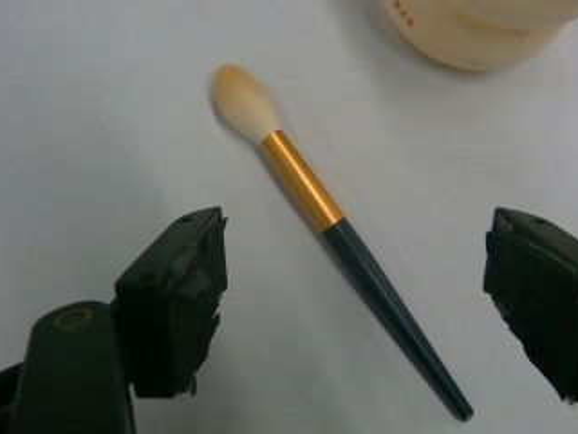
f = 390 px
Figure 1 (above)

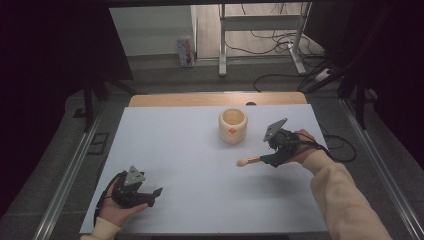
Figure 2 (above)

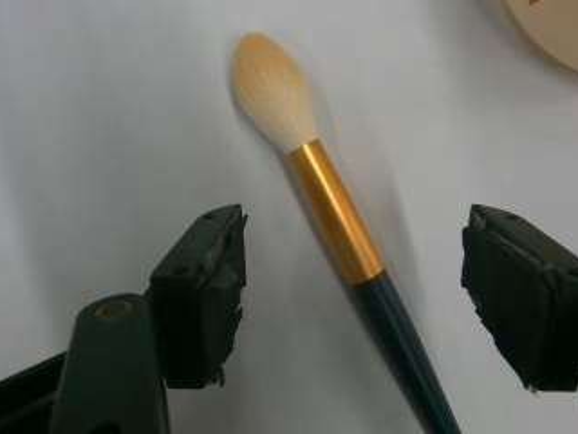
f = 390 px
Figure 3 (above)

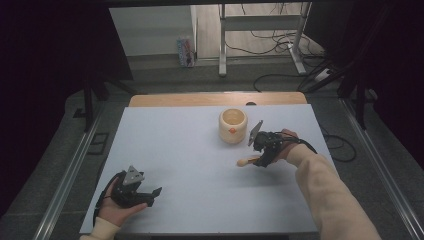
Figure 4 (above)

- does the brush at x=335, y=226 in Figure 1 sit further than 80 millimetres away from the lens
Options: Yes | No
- Yes
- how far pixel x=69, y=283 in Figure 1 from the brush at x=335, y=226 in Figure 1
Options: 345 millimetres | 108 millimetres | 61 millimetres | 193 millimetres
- 108 millimetres
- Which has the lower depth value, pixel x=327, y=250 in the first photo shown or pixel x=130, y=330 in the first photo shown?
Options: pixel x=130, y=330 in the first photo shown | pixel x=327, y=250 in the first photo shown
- pixel x=130, y=330 in the first photo shown
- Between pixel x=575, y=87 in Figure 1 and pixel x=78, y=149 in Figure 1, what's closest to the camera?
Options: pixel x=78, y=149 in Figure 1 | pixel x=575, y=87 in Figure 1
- pixel x=78, y=149 in Figure 1
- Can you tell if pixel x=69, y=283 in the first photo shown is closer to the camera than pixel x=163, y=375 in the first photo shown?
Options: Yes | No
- No
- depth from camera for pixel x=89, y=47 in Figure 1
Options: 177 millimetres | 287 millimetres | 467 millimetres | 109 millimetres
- 177 millimetres
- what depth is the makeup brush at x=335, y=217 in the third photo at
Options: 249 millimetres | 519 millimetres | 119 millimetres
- 119 millimetres
